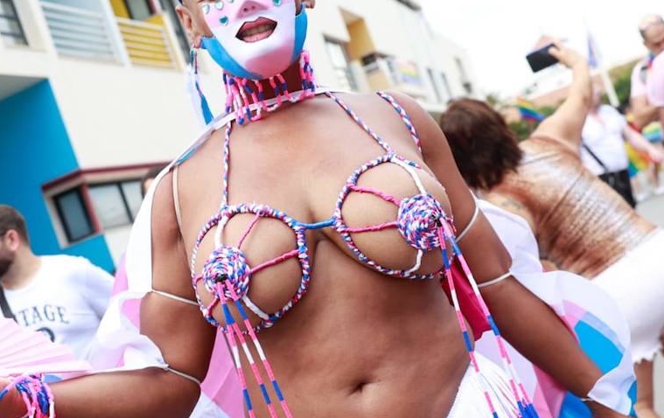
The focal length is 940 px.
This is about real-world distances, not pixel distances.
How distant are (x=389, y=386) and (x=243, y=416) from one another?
0.60 m

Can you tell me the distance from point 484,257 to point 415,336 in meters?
0.33

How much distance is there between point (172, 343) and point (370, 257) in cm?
51

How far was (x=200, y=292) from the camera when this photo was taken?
1.86 metres

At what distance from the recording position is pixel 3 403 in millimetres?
1786

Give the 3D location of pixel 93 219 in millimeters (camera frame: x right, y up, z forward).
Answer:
(-3105, -142, 11997)

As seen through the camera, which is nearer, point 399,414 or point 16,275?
point 399,414

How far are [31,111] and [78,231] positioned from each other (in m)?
1.69

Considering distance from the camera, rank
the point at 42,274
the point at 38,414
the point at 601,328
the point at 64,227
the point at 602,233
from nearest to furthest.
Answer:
the point at 38,414 < the point at 601,328 < the point at 602,233 < the point at 42,274 < the point at 64,227

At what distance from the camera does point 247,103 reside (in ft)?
6.84

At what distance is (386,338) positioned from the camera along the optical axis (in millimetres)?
1843

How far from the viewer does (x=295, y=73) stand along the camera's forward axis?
2.10 meters

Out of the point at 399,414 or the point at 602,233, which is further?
the point at 602,233

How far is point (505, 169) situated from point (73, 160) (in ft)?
30.3

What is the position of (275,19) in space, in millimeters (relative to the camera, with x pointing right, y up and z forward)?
(-120, 399, 1970)

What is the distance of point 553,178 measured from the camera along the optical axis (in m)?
3.52

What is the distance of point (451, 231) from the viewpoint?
189 centimetres

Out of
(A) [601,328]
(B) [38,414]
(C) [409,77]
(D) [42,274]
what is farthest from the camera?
(C) [409,77]

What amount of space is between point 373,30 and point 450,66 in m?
12.8

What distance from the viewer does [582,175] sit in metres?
3.58

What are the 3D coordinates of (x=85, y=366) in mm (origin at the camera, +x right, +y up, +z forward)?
(-521, -334, 1949)

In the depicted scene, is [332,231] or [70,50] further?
[70,50]

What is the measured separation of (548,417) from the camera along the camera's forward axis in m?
2.35
